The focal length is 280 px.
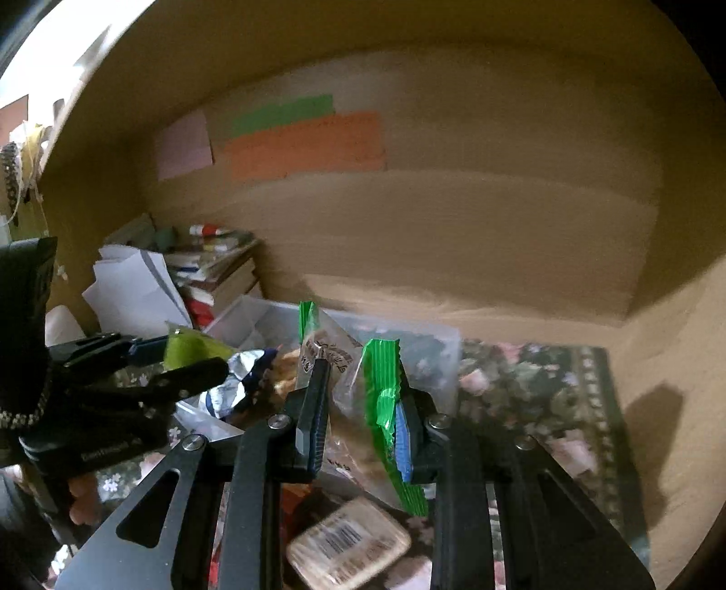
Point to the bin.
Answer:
(435,344)

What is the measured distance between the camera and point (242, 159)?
0.301 m

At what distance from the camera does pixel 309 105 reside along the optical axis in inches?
9.41

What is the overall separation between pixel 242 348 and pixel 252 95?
308 mm

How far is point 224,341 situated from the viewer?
0.971ft

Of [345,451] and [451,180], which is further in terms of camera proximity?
[451,180]

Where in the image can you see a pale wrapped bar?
(349, 545)

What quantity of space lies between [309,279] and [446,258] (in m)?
0.183

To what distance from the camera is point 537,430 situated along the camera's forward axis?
8.32 inches

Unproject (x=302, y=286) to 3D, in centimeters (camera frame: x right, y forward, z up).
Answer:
(-7.6, 38.9, 2.0)

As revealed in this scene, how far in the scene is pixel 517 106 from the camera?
0.174m

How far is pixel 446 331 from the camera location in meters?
0.252

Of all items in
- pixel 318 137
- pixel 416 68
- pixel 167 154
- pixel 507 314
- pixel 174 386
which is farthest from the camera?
pixel 167 154

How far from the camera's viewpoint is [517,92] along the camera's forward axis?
165mm

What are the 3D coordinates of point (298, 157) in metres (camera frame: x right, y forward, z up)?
(-0.065, 0.280, 0.159)

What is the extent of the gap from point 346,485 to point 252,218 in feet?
1.087

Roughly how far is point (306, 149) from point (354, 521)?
1.116 feet

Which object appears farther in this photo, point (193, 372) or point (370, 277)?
point (370, 277)

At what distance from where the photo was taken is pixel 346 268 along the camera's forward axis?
0.346 metres
